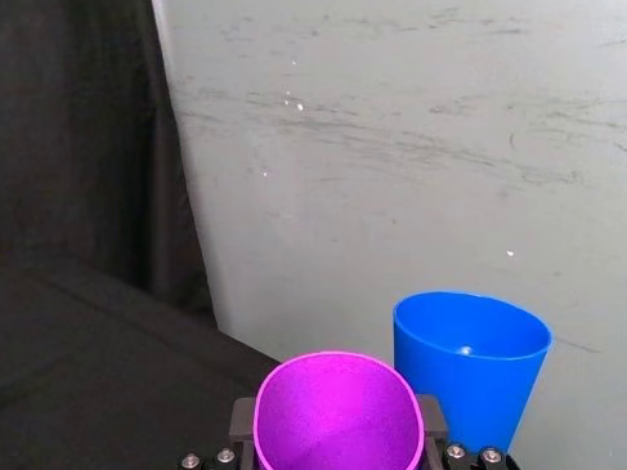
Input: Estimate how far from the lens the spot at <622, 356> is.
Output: Close to 53.8cm.
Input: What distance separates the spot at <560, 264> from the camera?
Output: 54.9cm from the camera.
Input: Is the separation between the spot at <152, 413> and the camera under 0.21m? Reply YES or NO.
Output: NO.
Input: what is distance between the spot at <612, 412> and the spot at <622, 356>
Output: ~7.7cm
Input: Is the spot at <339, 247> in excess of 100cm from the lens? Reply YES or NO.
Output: NO.
